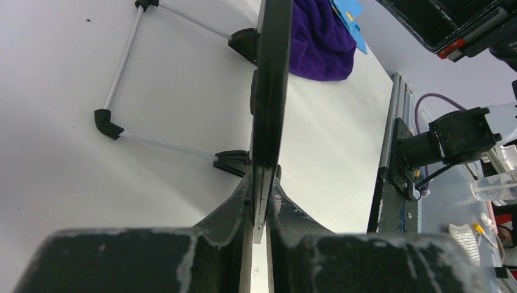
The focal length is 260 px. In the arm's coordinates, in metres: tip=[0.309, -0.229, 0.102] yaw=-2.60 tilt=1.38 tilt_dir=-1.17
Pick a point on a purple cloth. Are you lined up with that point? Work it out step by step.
Purple cloth: pixel (322, 39)
Where the gripper would land, going straight down: (190, 211)
Gap right in the picture ≈ 0.179 m
Gap up in the picture ≈ 0.297 m
Picture right, in the arm's axes = (cos(yaw), sin(yaw)) = (cos(-2.60), sin(-2.60)) = (-0.857, -0.516)
Picture up, in the arm's axes = (-sin(yaw), cos(yaw)) = (0.516, -0.857)
Move = gap right · picture right + gap up · picture up = 0.179 · (-0.857, -0.516) + 0.297 · (0.516, -0.857) = (0.000, -0.347) m
New position = tip + move = (0.309, -0.229) + (0.000, -0.347) = (0.309, -0.576) m
Length of the move = √(0.000² + (-0.347)²) = 0.347 m
Lined up (within 0.02 m)? 0.347 ≥ 0.02, so no
